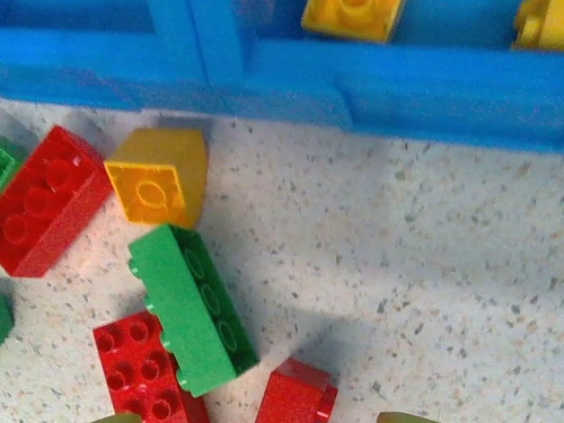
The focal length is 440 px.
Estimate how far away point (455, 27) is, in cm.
16.7
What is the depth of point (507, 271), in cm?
16.3
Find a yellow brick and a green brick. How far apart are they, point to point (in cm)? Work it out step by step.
Yellow brick: pixel (158, 177), depth ≈ 18.1 cm
Green brick: pixel (192, 307), depth ≈ 16.2 cm
Gap in the image plane ≈ 5.4 cm
Depth gap = 18.1 - 16.2 = 1.9 cm
Distance = √(gap in the image plane² + depth gap²) = √(5.4² + 1.9²) = 5.7 cm
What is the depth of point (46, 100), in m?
0.190
